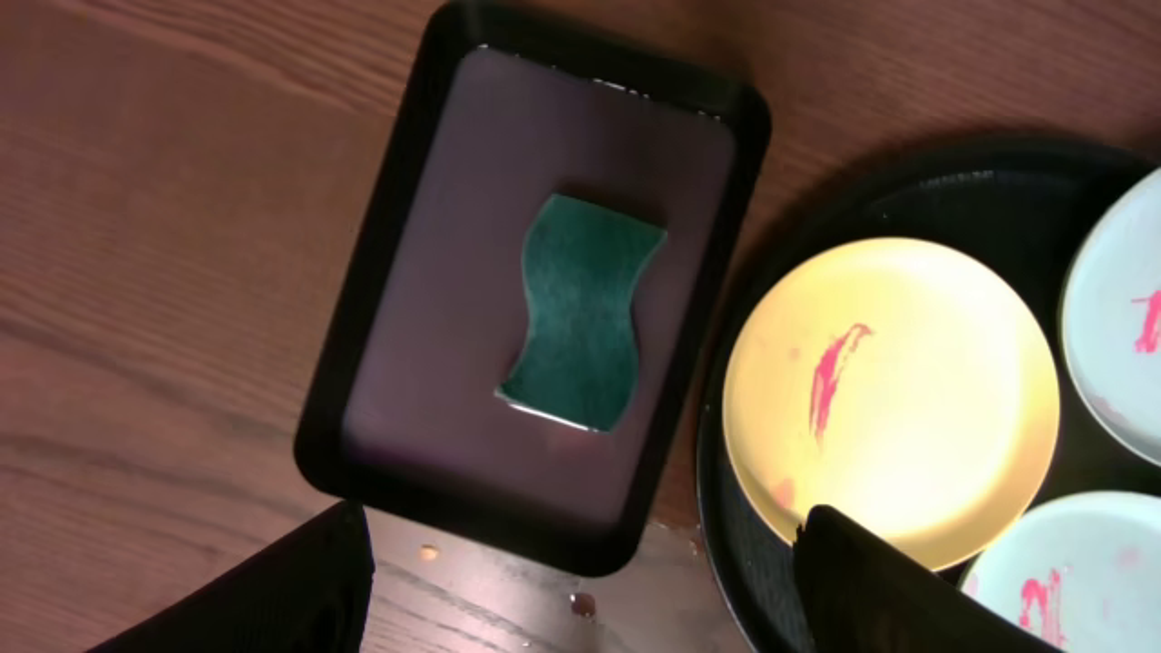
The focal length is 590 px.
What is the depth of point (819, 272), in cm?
32.3
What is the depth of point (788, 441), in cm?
33.7
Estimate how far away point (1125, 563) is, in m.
0.332
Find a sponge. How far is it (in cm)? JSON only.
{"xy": [590, 247], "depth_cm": 31.3}
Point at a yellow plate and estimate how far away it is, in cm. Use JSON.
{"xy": [893, 396], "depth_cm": 33.7}
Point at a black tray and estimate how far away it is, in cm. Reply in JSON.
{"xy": [1005, 198], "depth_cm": 33.8}
